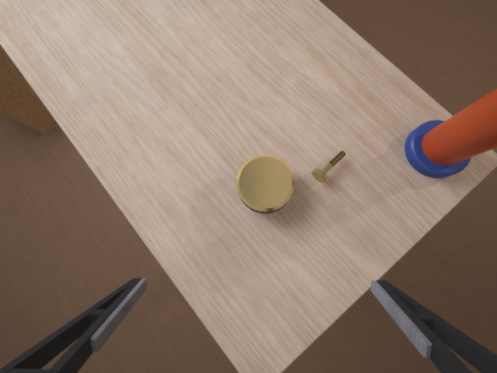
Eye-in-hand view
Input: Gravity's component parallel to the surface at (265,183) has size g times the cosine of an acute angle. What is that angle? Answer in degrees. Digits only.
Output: 90
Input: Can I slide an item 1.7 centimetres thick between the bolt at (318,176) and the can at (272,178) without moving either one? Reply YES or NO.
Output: YES
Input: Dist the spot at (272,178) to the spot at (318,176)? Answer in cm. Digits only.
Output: 7.3
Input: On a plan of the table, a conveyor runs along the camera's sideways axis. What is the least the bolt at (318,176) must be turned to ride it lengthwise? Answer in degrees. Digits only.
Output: 42
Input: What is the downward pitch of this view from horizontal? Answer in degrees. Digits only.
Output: 77
